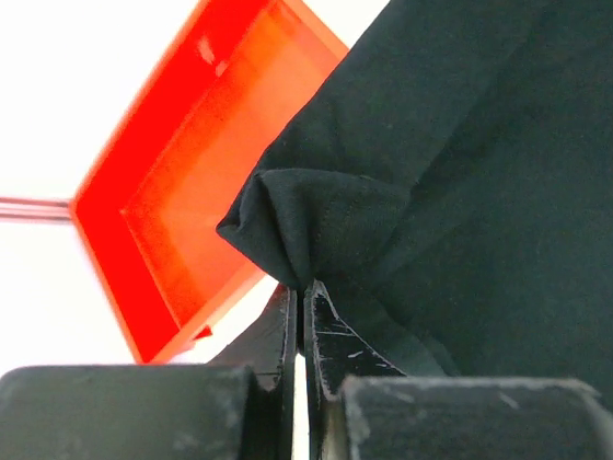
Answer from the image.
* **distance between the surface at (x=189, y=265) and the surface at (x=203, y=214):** 0.075 m
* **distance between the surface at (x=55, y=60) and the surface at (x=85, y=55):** 0.033 m
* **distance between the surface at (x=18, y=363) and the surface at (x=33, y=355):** 0.019 m
